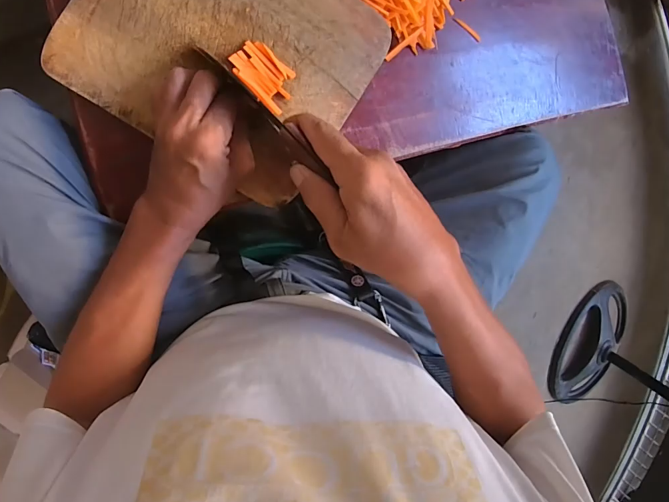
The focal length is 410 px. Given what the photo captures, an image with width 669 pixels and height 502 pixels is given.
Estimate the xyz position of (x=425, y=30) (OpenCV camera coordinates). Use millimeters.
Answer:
(117, -244, 409)

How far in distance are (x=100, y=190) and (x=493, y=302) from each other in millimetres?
479

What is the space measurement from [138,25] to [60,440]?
0.366 m

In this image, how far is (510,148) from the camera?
476 millimetres

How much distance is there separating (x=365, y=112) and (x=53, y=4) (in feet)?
1.162

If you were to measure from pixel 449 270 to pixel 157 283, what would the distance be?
0.797 ft

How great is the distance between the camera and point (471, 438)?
258mm

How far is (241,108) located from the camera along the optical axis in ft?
1.045

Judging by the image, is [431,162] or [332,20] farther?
[431,162]

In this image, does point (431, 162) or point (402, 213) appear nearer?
point (402, 213)

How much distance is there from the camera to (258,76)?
1.133 feet

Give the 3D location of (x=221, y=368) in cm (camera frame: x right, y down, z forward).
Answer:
(-8.1, 8.8, 28.6)

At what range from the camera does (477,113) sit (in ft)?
1.566

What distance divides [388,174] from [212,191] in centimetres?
14.1

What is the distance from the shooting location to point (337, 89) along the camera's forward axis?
0.377 m

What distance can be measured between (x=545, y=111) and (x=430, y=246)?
0.385m

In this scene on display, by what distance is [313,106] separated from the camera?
1.226 ft

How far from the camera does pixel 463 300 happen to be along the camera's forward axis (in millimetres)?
304

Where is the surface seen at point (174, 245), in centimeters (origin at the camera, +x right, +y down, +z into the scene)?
(-13.7, -0.4, 33.2)

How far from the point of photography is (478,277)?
47.7 cm
